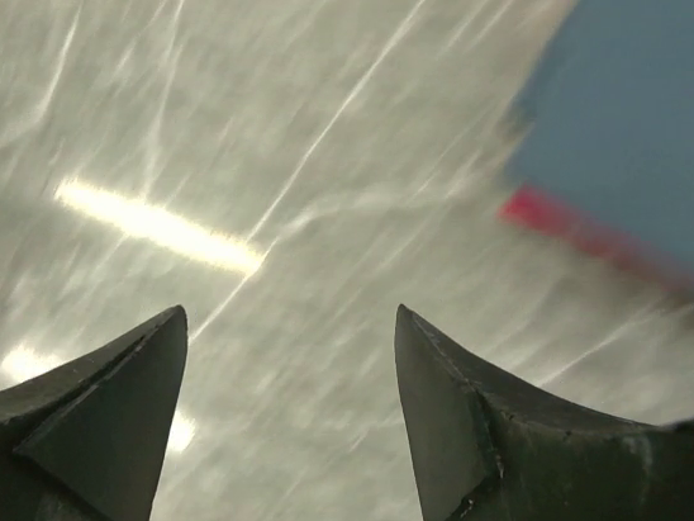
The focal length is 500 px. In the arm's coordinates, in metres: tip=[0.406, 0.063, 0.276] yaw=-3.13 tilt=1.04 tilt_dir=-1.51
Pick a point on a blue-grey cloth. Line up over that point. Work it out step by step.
Blue-grey cloth: pixel (609, 99)
Going straight down, the gripper lands at: (328, 333)
Error right in the picture ~ 0.209 m
Error up in the picture ~ 0.169 m
Picture right, in the arm's axes = (cos(yaw), sin(yaw)) = (cos(-3.13), sin(-3.13)) = (-1.000, -0.012)
Picture up, in the arm's axes = (-sin(yaw), cos(yaw)) = (0.012, -1.000)
Move = error right * picture right + error up * picture up = 0.209 * (-1.000, -0.012) + 0.169 * (0.012, -1.000) = (-0.207, -0.172) m
Target = tip + move = (0.406, 0.063) + (-0.207, -0.172) = (0.199, -0.109) m
Distance to move = sqrt((-0.207)**2 + (-0.172)**2) = 0.269 m
Lined up before moving (within 0.02 m)? 0.269 >= 0.02, so no
